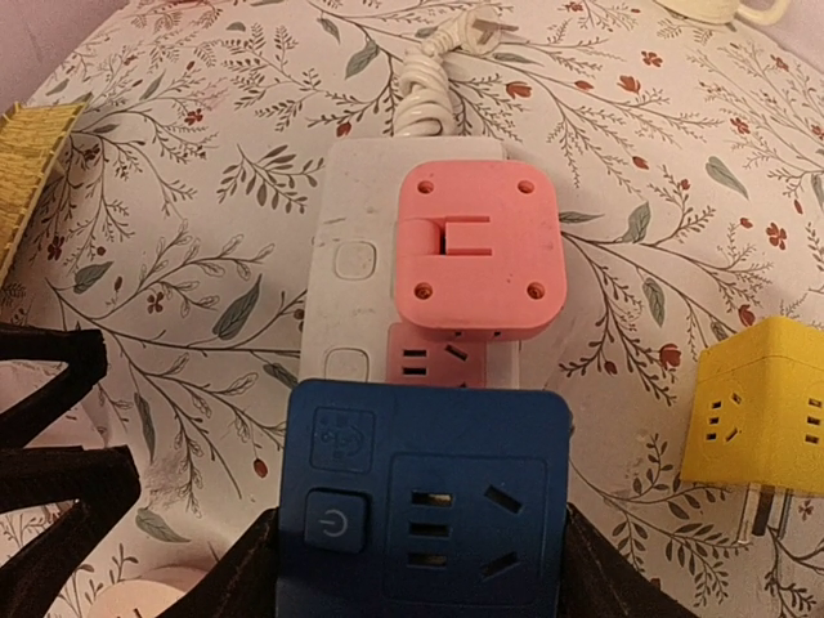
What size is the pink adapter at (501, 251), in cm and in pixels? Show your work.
Actual size ≈ 5.5 cm
Endpoints: (397, 251), (561, 251)
Apparent size = 561 - 397 = 164 px
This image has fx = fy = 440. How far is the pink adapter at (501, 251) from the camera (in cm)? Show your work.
Distance = focal length * actual size / apparent size = 440 * 5.5 / 164 = 14.8 cm
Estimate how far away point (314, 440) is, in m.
0.085
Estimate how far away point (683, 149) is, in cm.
20.7
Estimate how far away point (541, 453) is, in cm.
8.1
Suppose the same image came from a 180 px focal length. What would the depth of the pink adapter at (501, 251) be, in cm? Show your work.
Distance = focal length * actual size / apparent size = 180 * 5.5 / 164 = 6.0 cm
